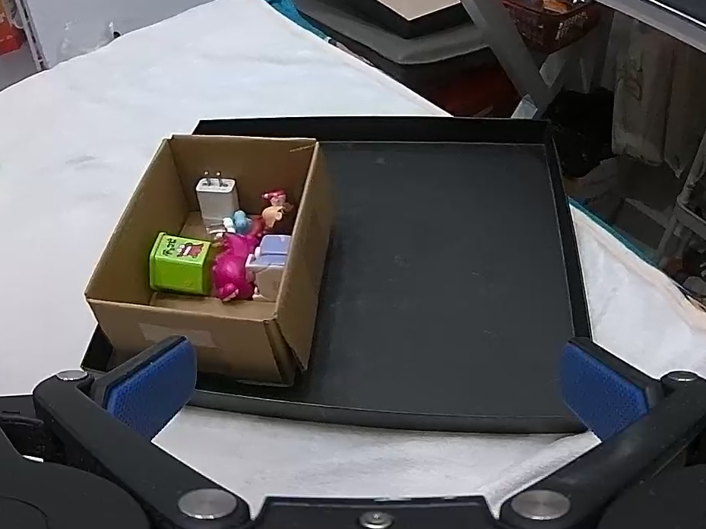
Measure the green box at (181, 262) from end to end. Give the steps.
Real span ≈ 4.8 cm
Endpoints: (178, 292), (184, 237)
Apparent span = √((184 − 178)² + (292 − 237)²) = 55 px
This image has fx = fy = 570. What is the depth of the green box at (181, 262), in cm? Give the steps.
Depth = focal length × real span / apparent span = 570 × 4.8 / 55 = 49.7 cm
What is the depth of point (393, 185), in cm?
59.5
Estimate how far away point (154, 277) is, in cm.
46.4
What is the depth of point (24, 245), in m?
0.557
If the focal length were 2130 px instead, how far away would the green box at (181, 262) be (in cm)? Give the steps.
Depth = focal length × real span / apparent span = 2130 × 4.8 / 55 = 185.9 cm
